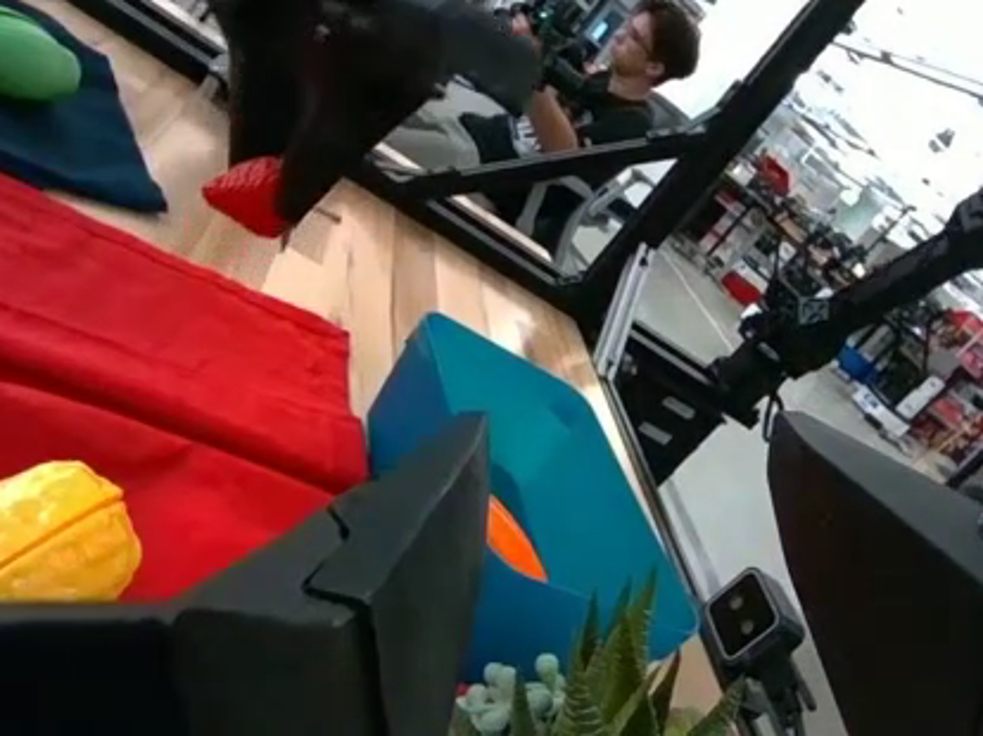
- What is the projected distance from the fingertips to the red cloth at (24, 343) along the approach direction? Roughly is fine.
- ~0.18m
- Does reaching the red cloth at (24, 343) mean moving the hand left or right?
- left
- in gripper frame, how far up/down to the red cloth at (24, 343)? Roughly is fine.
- down by 0.06m
